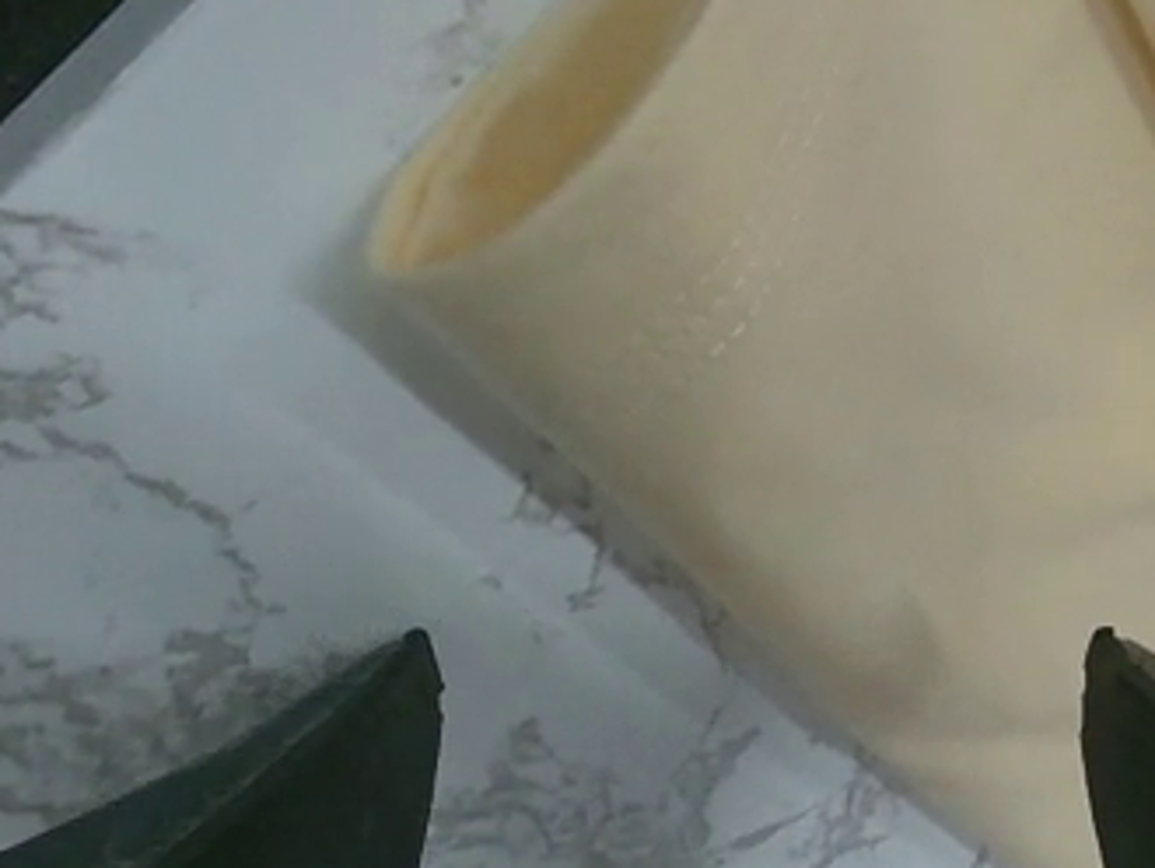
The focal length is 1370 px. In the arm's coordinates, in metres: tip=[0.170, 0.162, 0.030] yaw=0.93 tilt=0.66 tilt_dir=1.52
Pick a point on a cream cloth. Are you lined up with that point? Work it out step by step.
Cream cloth: at (834, 229)
Going straight down, the gripper lands at: (645, 592)
Gap right in the picture ≈ 0.017 m
Gap up in the picture ≈ 0.045 m
Picture right, in the arm's axes = (cos(yaw), sin(yaw)) = (cos(0.93), sin(0.93)) = (0.598, 0.802)
Picture up, in the arm's axes = (-sin(yaw), cos(yaw)) = (-0.802, 0.598)
Move = gap right × picture right + gap up × picture up = 0.017 × (0.598, 0.802) + 0.045 × (-0.802, 0.598) = (-0.026, 0.041) m
Goal = tip + move = (0.170, 0.162) + (-0.026, 0.041) = (0.144, 0.203) m
Length of the move = √((-0.026)² + 0.041²) = 0.049 m
Lined up (within 0.02 m)? 0.049 ≥ 0.02, so no
